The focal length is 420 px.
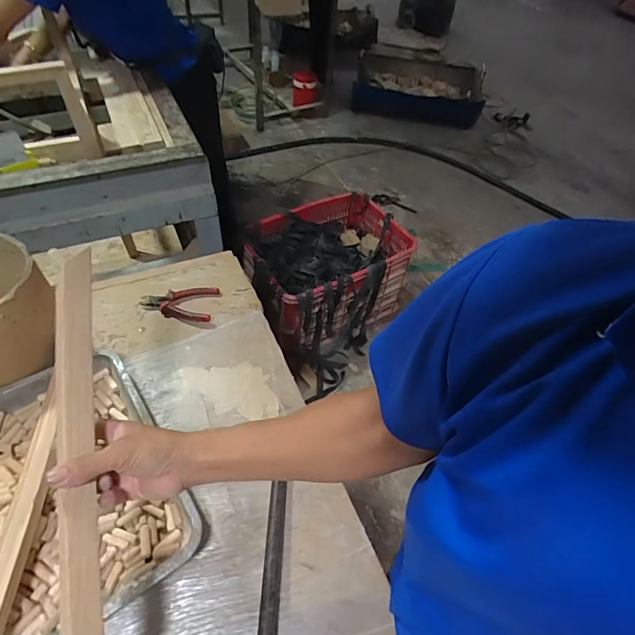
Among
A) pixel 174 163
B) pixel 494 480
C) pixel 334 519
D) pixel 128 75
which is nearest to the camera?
pixel 494 480

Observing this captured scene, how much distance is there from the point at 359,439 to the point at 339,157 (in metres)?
2.529

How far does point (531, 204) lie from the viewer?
101.20 inches

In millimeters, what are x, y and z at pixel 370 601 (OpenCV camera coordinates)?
(71, 377, 561)

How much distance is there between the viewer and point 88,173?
40.34 inches

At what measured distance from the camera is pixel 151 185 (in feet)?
3.668

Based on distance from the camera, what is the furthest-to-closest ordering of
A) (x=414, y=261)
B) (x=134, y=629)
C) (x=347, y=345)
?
(x=414, y=261) > (x=347, y=345) > (x=134, y=629)

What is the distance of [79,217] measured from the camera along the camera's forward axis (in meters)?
1.091

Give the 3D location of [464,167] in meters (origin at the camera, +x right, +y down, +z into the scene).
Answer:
(0.931, -0.948, 2.675)

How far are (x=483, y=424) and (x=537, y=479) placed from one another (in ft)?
0.127

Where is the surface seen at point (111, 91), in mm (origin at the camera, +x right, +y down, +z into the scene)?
(-676, -740, 1384)

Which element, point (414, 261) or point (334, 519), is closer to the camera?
point (334, 519)

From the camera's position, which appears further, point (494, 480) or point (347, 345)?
point (347, 345)

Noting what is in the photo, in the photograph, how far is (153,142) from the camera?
1107mm

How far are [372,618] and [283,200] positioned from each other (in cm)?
218.5

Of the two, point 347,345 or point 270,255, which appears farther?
point 347,345

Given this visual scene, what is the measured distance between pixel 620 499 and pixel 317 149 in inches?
111.15

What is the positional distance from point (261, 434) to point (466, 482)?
9.51 inches

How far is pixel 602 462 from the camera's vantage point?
19.5cm

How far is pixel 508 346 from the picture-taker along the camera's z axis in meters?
0.232

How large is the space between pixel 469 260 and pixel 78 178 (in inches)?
41.14

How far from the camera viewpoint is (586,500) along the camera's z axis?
0.200m

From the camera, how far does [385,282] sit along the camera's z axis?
1690 mm
